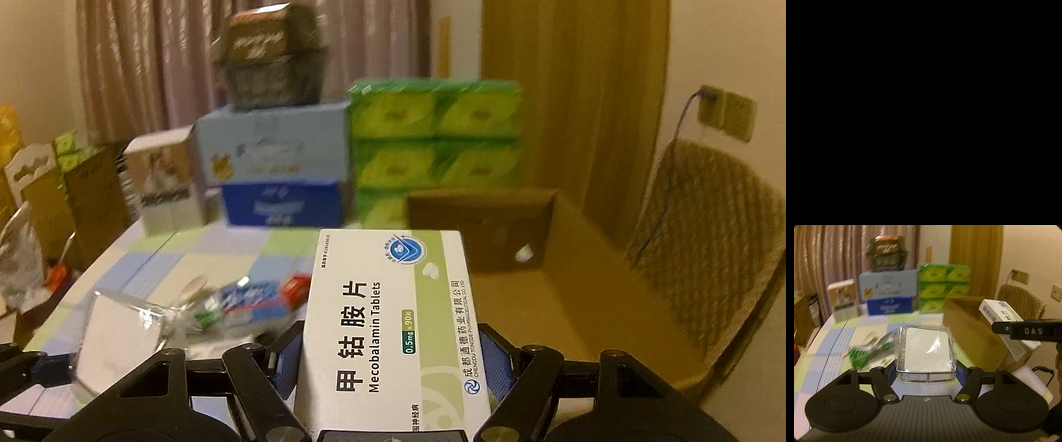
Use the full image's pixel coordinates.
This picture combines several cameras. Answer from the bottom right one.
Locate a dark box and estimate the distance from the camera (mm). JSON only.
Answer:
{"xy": [887, 253], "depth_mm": 441}

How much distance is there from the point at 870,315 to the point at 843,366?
332mm

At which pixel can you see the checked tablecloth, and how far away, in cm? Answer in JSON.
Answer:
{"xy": [844, 331], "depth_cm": 45.4}

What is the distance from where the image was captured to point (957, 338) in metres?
0.436

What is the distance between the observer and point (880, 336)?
1.477ft

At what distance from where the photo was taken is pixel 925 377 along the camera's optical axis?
0.126m

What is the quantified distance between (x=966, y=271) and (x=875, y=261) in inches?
17.27

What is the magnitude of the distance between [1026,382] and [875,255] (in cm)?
74.7

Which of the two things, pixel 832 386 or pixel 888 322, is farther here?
pixel 888 322

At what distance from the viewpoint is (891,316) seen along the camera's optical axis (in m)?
0.591

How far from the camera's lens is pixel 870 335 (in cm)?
42.2

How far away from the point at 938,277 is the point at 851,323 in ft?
1.522

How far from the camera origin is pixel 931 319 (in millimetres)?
590

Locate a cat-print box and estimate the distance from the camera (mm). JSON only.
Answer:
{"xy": [843, 299], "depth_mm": 474}

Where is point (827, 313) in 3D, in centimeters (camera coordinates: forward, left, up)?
(126.0, 133.4, 24.1)

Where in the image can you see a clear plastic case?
[926, 351]

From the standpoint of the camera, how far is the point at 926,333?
150 mm

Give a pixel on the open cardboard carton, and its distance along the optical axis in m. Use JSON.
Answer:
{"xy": [968, 328], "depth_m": 0.360}

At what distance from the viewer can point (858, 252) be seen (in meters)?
1.067

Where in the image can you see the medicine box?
(1001, 312)

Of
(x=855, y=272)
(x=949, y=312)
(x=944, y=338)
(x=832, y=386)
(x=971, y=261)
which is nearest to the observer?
(x=832, y=386)

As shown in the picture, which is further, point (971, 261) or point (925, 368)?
point (971, 261)

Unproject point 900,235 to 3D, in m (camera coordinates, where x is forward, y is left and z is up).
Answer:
(1.135, 0.311, 1.153)
